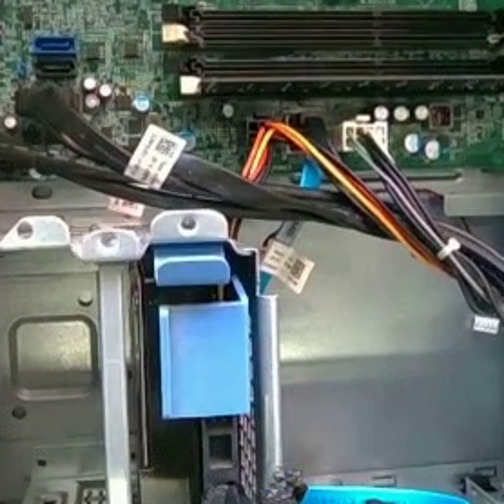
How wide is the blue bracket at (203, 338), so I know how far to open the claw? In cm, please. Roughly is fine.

2 cm

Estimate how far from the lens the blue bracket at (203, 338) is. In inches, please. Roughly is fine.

7 in

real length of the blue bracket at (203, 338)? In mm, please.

40 mm

